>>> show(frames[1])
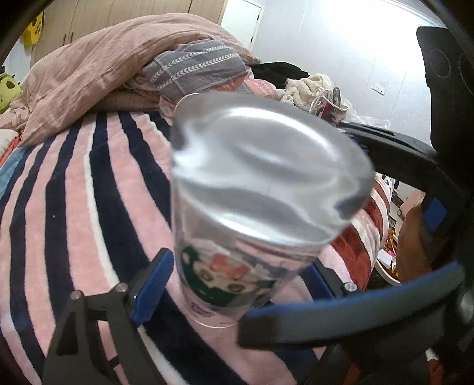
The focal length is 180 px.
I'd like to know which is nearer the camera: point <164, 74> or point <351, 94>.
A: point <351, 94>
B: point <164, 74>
B
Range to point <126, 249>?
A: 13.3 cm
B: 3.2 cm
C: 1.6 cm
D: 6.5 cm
A
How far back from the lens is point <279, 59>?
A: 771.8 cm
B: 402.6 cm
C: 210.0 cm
C
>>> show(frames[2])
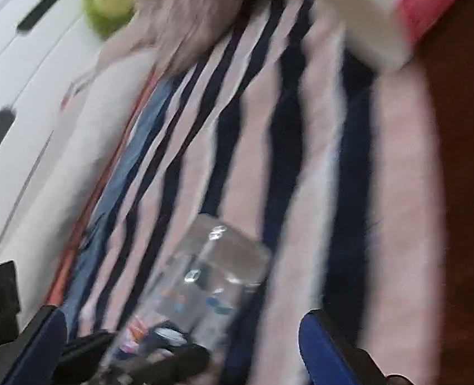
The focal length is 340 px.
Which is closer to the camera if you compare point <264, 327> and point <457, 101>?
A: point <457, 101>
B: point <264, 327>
A
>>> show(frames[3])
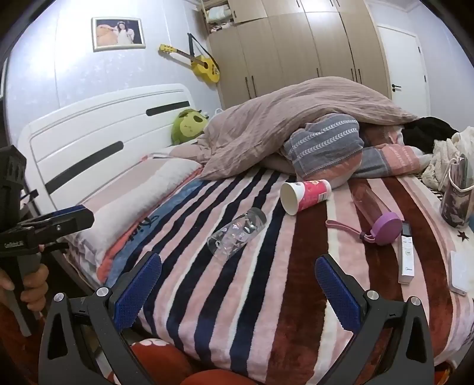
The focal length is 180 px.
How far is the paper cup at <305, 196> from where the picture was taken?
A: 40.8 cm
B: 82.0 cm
A
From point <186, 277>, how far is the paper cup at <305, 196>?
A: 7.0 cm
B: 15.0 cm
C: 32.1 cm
C
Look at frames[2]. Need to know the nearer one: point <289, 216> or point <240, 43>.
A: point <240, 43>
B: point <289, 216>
B
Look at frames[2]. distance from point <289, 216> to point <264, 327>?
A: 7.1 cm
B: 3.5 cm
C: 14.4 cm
A
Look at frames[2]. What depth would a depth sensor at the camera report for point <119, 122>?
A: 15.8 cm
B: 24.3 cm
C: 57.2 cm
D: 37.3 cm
C
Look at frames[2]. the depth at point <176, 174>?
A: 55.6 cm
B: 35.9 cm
B
